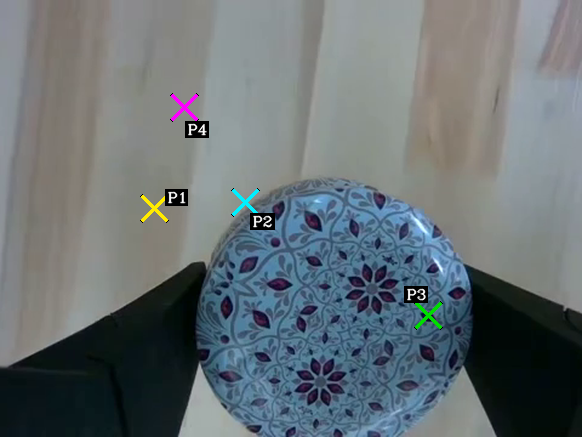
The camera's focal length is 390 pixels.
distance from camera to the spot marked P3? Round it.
Around 0.08 metres.
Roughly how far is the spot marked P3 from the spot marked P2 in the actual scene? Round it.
Around 0.10 metres.
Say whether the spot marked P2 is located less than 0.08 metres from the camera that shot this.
No.
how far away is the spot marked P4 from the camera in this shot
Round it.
Around 0.17 metres.
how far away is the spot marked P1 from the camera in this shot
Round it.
Around 0.17 metres.
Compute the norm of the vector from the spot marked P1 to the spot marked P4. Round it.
Around 0.04 metres.
